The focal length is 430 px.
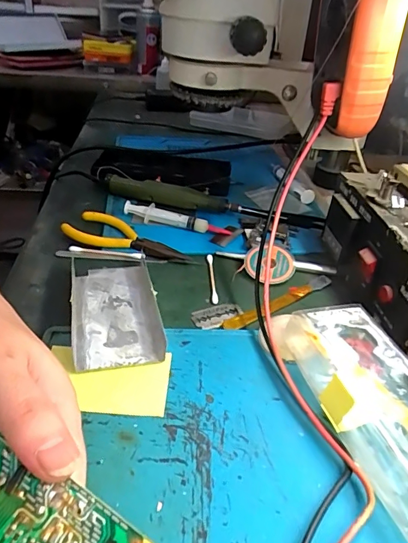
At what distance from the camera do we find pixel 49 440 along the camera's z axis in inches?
6.85

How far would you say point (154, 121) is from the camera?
794mm

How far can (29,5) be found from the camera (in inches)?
46.09

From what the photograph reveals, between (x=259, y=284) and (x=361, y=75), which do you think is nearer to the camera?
(x=361, y=75)

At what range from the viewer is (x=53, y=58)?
991 millimetres

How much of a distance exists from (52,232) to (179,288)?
14.8cm

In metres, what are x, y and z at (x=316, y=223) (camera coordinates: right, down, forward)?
(0.125, -0.054, 0.477)

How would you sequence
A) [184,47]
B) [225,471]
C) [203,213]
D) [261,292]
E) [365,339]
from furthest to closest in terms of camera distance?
[203,213] > [184,47] > [261,292] > [365,339] > [225,471]

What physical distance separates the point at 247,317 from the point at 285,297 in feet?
0.156

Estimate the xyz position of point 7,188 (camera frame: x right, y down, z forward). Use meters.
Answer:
(-0.480, -0.204, 1.048)

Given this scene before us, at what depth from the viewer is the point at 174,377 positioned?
28.9cm

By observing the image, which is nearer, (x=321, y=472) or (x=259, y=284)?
(x=321, y=472)

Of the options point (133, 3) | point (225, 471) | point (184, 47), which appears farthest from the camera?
point (133, 3)

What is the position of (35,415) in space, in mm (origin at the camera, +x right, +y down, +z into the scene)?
(-68, 58, 177)

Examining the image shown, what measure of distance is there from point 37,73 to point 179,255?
72.8 cm

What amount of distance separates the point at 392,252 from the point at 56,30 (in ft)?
3.631

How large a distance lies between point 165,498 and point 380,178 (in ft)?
0.892

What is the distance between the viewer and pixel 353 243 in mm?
358

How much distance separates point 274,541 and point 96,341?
6.57 inches

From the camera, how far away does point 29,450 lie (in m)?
0.171

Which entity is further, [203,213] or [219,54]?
[203,213]

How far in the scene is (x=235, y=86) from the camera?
0.443m

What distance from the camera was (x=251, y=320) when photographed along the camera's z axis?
13.48 inches
